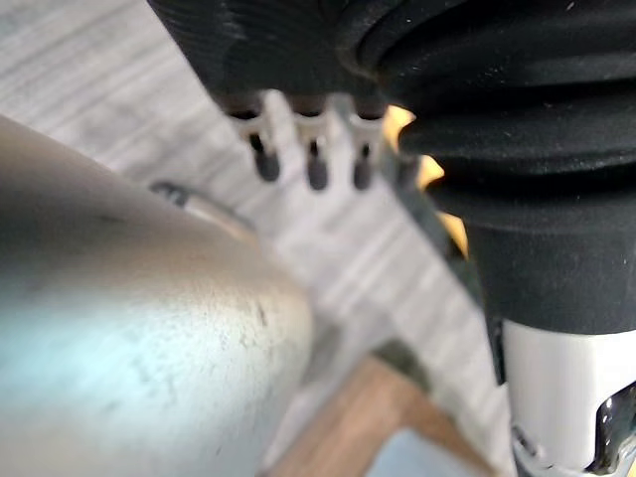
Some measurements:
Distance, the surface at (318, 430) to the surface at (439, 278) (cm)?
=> Around 42.3 cm
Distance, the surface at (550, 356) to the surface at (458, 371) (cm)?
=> Around 80.1 cm
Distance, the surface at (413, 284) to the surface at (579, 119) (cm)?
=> Around 68.1 cm
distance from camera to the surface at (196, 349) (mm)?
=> Around 63 mm
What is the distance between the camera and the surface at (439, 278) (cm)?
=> Around 72.2 cm
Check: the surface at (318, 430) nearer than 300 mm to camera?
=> No
